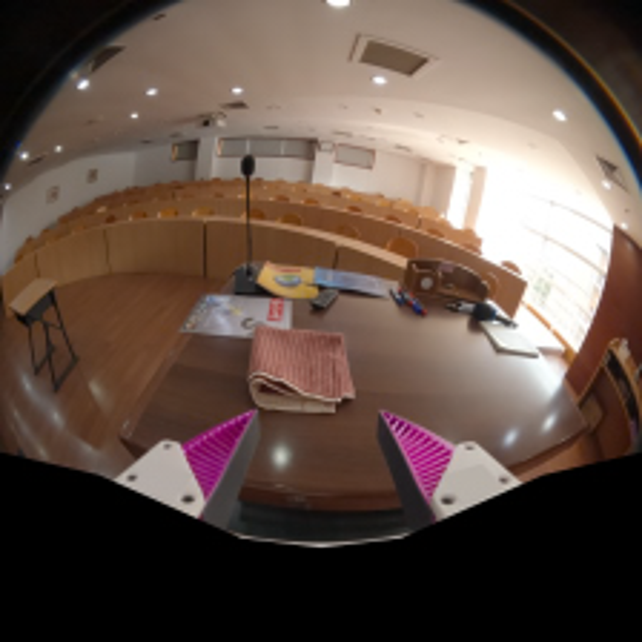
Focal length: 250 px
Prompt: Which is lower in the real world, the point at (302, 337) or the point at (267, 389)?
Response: point at (267, 389)

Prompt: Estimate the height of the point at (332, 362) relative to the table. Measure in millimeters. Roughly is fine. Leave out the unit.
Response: 20

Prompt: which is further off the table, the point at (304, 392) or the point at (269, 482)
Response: point at (304, 392)

